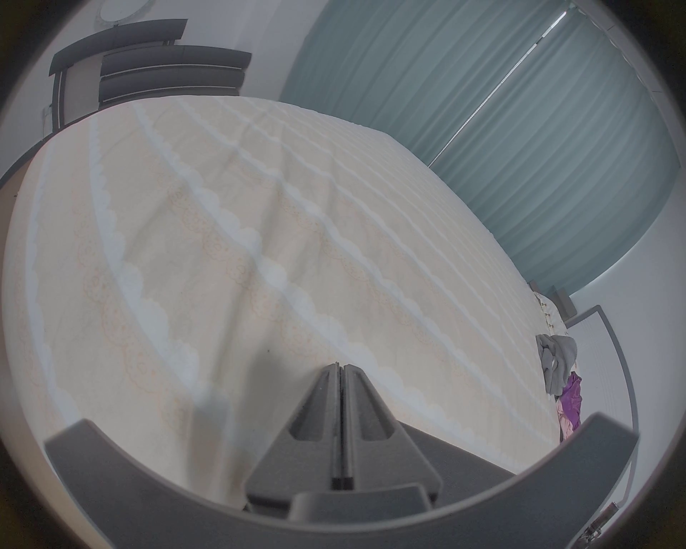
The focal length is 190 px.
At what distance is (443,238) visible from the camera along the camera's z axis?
326 mm

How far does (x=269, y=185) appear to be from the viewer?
161mm

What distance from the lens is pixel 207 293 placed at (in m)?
0.09

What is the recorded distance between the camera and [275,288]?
11.4 cm

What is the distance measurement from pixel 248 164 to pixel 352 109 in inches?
63.23

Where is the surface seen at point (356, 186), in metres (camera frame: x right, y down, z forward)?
(0.021, -0.129, 0.253)

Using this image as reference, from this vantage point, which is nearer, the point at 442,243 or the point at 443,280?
the point at 443,280

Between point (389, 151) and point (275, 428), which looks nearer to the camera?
point (275, 428)

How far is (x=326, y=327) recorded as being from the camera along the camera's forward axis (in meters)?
0.12

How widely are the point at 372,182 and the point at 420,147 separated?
1.25 meters

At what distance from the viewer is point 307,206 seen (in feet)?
0.56

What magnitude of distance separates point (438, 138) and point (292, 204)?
56.99 inches

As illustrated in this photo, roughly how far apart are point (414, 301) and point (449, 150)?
4.677 ft

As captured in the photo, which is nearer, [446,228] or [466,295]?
[466,295]

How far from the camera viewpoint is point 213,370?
0.241 feet

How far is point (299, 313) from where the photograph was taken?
0.11m

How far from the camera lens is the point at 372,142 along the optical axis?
55.1 centimetres

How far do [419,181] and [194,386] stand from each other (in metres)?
0.66

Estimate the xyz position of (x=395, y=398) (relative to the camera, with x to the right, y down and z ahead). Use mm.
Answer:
(37, 86, 112)

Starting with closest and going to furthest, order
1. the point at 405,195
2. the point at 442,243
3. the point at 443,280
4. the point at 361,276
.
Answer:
the point at 361,276 < the point at 443,280 < the point at 442,243 < the point at 405,195

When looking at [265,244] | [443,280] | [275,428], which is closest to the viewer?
[275,428]

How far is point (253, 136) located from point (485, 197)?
4.910 ft

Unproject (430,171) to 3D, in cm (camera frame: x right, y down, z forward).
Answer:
(49.4, -58.5, 90.4)
